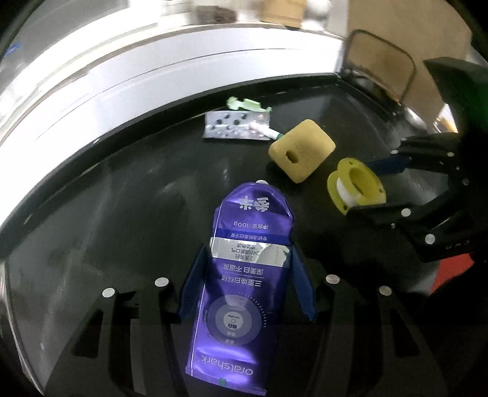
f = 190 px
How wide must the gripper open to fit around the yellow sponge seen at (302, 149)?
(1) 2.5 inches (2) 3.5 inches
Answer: 1
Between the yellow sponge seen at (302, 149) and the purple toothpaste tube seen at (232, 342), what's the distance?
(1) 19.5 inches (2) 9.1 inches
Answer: 2
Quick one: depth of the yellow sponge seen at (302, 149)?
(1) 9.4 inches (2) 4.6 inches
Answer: 1
